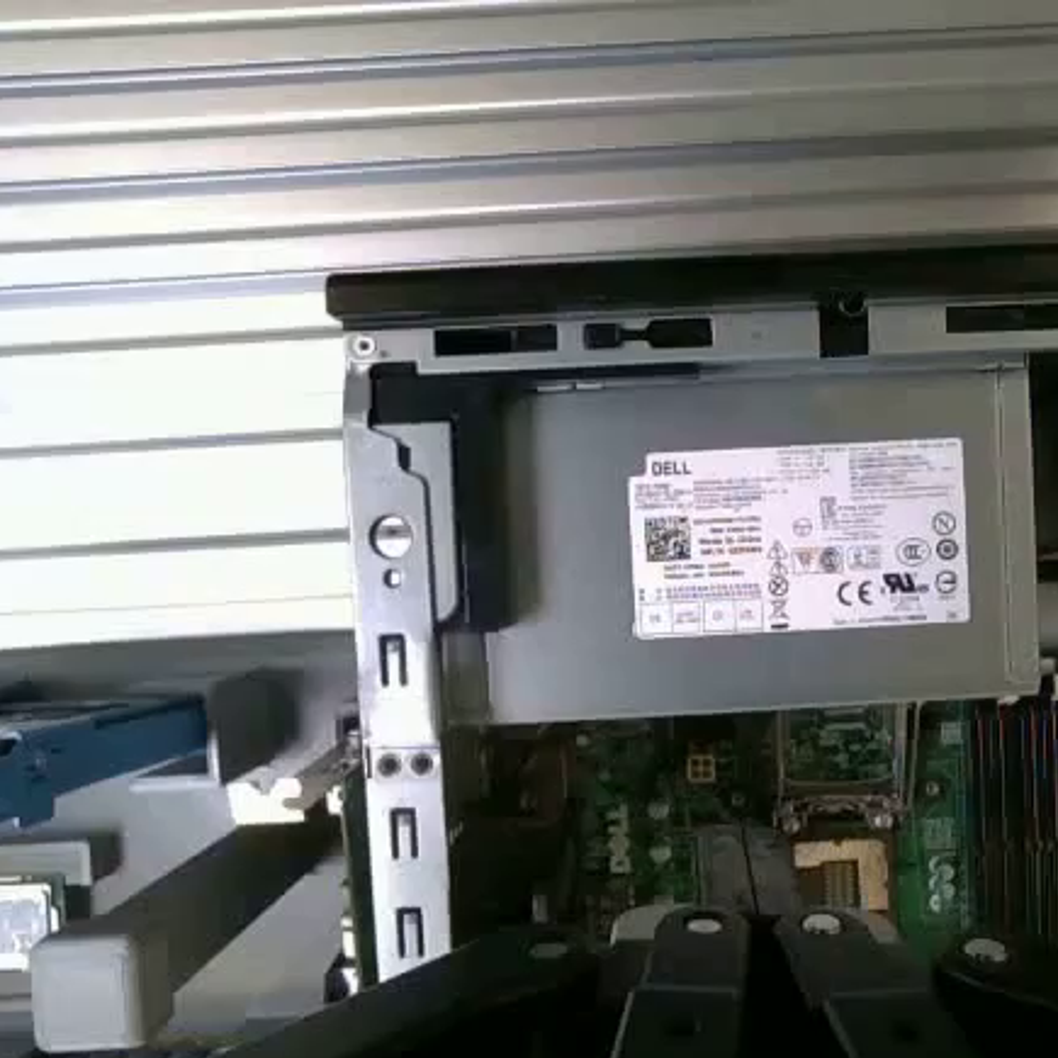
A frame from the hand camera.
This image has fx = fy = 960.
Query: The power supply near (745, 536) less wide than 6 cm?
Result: no
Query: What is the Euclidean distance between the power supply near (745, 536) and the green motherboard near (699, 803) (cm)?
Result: 17.4 cm
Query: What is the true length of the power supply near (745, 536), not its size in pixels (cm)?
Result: 12.1 cm
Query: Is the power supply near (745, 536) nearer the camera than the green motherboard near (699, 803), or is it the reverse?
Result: the power supply
